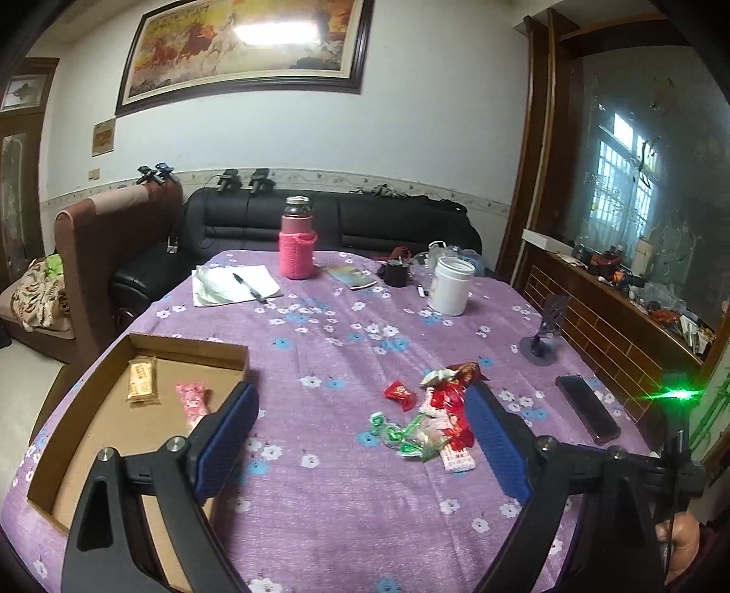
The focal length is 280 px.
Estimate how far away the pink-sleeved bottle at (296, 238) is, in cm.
63.2
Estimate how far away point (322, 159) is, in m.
1.567
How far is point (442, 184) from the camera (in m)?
1.686
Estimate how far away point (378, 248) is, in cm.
156.5
